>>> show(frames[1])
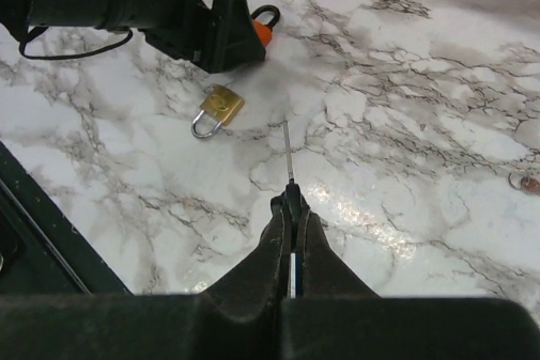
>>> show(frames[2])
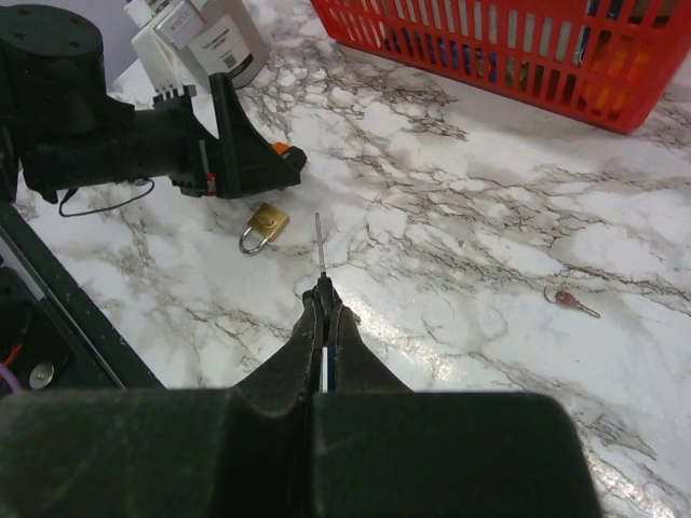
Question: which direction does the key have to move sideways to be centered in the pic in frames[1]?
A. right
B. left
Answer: B

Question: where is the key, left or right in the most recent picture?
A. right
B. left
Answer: A

